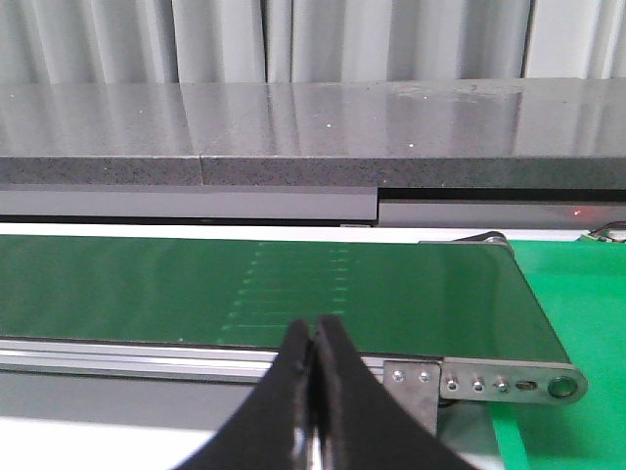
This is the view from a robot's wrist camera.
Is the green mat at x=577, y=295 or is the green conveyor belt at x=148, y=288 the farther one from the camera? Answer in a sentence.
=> Of the green mat at x=577, y=295 and the green conveyor belt at x=148, y=288, the more remote from the camera is the green mat.
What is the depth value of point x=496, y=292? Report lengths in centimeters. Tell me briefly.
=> Point x=496, y=292 has a depth from the camera of 35.5 centimeters.
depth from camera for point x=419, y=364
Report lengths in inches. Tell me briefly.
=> The camera sees point x=419, y=364 at a depth of 11.6 inches.
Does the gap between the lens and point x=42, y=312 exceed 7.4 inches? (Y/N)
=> Y
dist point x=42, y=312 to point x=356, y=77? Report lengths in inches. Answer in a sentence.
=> In the real scene, point x=42, y=312 and point x=356, y=77 are separated by 40.6 inches, point to point.
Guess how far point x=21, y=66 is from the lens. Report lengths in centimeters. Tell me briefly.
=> The range from the camera to point x=21, y=66 is 129.2 centimeters.
